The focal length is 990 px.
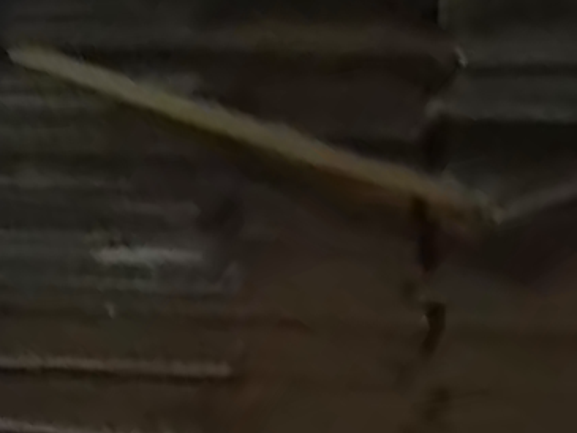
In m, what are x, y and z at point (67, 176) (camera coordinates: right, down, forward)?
(-0.083, -0.015, 0.371)

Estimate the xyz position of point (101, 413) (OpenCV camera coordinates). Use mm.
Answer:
(-76, 80, 403)

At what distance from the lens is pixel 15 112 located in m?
0.359

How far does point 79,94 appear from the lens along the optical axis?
35.6cm

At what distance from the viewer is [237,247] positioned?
38.1cm

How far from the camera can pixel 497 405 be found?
1.324 feet

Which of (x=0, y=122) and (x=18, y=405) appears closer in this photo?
(x=0, y=122)

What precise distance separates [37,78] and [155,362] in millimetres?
122

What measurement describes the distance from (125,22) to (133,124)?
0.039 metres

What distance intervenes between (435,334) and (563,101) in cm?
10.7

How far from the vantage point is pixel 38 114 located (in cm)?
36.0

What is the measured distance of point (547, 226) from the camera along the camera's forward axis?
378mm

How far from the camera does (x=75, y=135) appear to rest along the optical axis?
0.365 m

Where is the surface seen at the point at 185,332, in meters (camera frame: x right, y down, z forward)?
(-0.041, 0.046, 0.393)

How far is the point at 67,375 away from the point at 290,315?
9.3 centimetres

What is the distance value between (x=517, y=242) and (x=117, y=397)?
0.559 feet

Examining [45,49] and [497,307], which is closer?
[45,49]

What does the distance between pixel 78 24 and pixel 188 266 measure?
0.332ft

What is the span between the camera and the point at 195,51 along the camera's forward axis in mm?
347

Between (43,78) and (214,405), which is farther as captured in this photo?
(214,405)

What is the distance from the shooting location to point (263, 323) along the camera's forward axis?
39.4 centimetres
